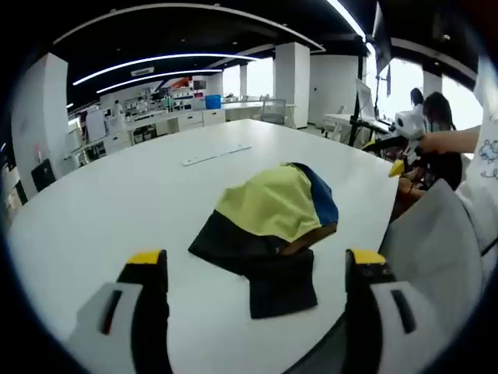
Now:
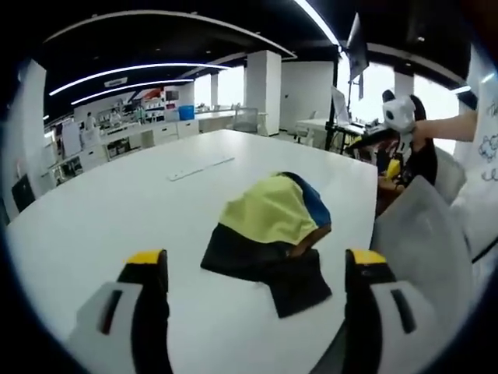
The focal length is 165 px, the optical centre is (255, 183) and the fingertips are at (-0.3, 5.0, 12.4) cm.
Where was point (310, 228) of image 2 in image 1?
[311, 225]
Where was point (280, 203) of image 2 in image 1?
[282, 195]
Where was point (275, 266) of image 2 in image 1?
[264, 262]
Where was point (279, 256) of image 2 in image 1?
[267, 251]
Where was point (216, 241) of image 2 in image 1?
[209, 228]
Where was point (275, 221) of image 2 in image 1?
[274, 214]
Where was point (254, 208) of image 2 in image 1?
[254, 197]
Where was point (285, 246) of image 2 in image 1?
[278, 242]
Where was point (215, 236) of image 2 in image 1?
[209, 223]
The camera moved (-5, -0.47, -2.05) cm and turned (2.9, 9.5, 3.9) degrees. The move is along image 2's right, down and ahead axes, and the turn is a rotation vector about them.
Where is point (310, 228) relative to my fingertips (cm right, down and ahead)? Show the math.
In image 1: (311, 225)
Lens distortion: small
Corrected for the turn = (311, 225) rotated by (-2.9, -9.5, -3.9) degrees = (285, 229)
Disparity in x = 285 - 310 = -25 px
Pixels from centre = 285 - 255 = 30 px
Depth = (focal length * move right - pixels from centre * move ahead) / disparity = (165 * (-5) - 30 * (-2.05)) / (-25) = (-825 - (-61.5)) / (-25) = -763.5 / (-25) = 30.5 cm
Right of the camera ≈ 10.9 cm
Down from the camera ≈ 9.0 cm
Offset = (right, down, depth) - fingertips = (10.9, 9.0, 30.5) - (-0.3, 5.0, 12.4) = (11.2, 4.0, 18.1) cm
Between the fingers? no
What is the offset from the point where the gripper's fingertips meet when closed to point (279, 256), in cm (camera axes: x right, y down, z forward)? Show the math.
In image 1: (267, 251)
Lens distortion: small
Corrected for the turn = (267, 251) rotated by (-2.9, -9.5, -3.9) degrees = (245, 261)
Disparity in x = 245 - 279 = -34 px
Pixels from centre = 245 - 255 = -10 px
Depth = (focal length * move right - pixels from centre * move ahead) / disparity = (165 * (-5) - (-10) * (-2.05)) / (-34) = (-825 - 20.5) / (-34) = -845.5 / (-34) = 24.9 cm
Right of the camera ≈ 3.9 cm
Down from the camera ≈ 11.9 cm
Offset = (right, down, depth) - fingertips = (3.9, 11.9, 24.9) - (-0.3, 5.0, 12.4) = (4.2, 6.9, 12.5) cm
Between the fingers? no
